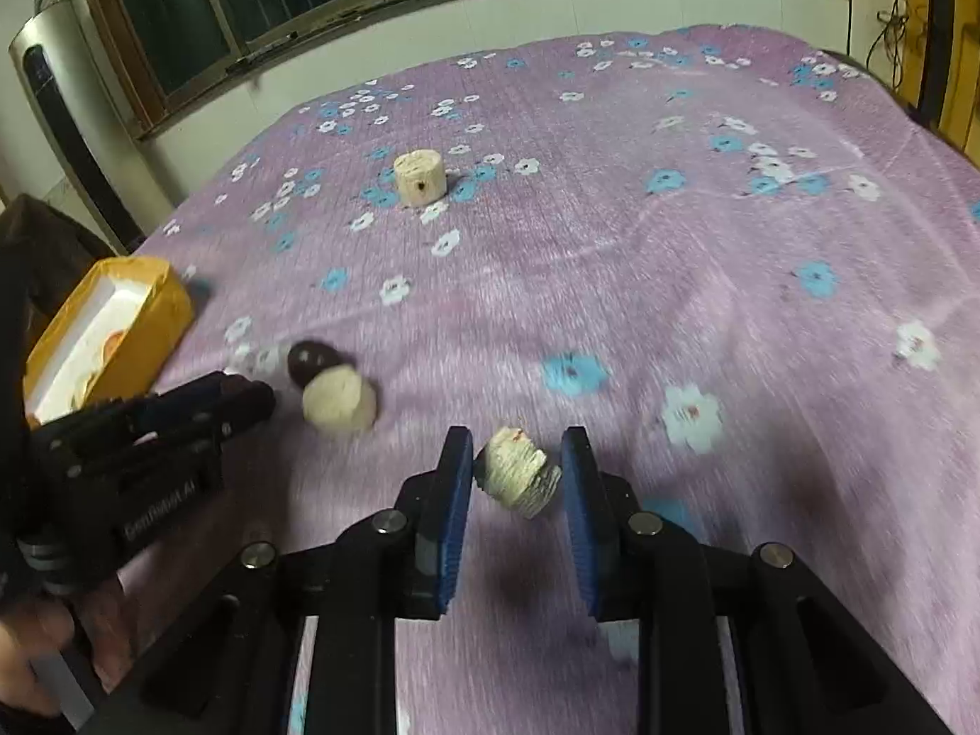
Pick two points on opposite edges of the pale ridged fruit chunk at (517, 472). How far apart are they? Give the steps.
Real span ≈ 2.0 cm
Edges: (493, 499), (540, 448)
Span in pixels = sqrt((540 - 493)^2 + (499 - 448)^2) = 69 px
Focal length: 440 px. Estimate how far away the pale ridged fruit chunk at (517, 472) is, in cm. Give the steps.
Distance = focal length * real span / span in pixels = 440 * 2.0 / 69 = 12.8 cm
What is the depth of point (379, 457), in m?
0.153
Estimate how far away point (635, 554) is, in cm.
7.0
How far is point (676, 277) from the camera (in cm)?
17.1
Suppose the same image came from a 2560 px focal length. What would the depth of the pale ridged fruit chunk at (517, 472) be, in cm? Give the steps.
Distance = focal length * real span / span in pixels = 2560 * 2.0 / 69 = 74.2 cm
